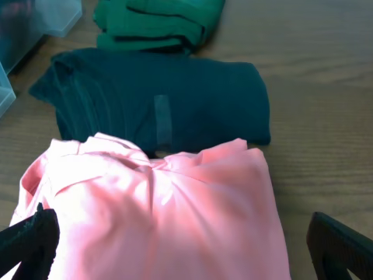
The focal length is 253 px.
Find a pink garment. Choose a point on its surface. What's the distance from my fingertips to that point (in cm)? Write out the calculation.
Where the fingertips would meet: pixel (182, 231), depth ≈ 9.5 cm
Pink garment: pixel (161, 210), depth ≈ 16.0 cm
Forward = object depth − fingertip depth = 16.0 − 9.5 = 6.5 cm
Right of the fingertips ≈ -1.3 cm
Down from the fingertips ≈ 1.0 cm
Total distance = √(forward² + right² + down²) = √(6.5² + (-1.3)² + 1.0²) = 6.7 cm
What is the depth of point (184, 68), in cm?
24.5
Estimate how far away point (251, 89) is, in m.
0.239
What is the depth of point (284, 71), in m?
0.307
